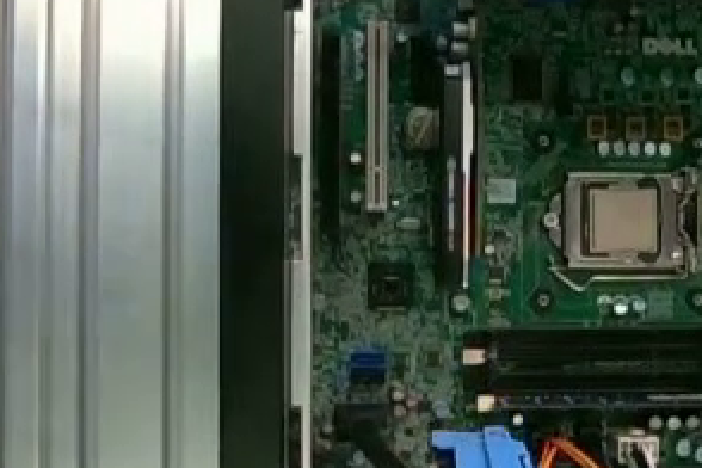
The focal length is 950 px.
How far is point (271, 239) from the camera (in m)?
0.282
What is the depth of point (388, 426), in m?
0.436
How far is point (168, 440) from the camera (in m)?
0.449
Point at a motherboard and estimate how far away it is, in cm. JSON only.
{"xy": [559, 201], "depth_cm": 44.3}
